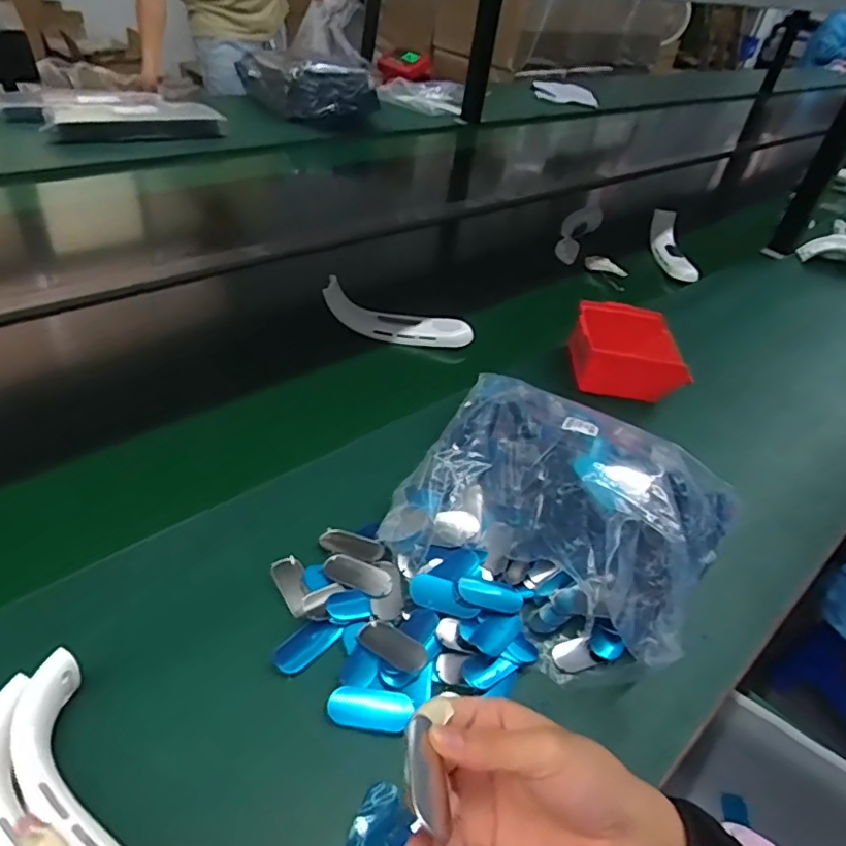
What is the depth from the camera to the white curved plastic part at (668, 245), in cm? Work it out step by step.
Edge pixels: (656, 209), (685, 284)
True span parallel to the image plane: about 14.4 cm
Apparent span = sqrt((685 - 656)^2 + (284 - 209)^2) = 80 px
Focal length: about 610 px
Distance = focal length * true span / apparent span = 610 * 14.4 / 80 = 109.8 cm
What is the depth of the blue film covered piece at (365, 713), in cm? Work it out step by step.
Edge pixels: (326, 704), (412, 715)
True span parallel to the image plane: about 6.0 cm
Apparent span = sqrt((412 - 326)^2 + (715 - 704)^2) = 87 px
Distance = focal length * true span / apparent span = 610 * 6.0 / 87 = 42.1 cm
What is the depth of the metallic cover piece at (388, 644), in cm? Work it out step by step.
Edge pixels: (363, 628), (424, 666)
True span parallel to the image plane: about 5.4 cm
Apparent span = sqrt((424 - 363)^2 + (666 - 628)^2) = 72 px
Distance = focal length * true span / apparent span = 610 * 5.4 / 72 = 45.8 cm
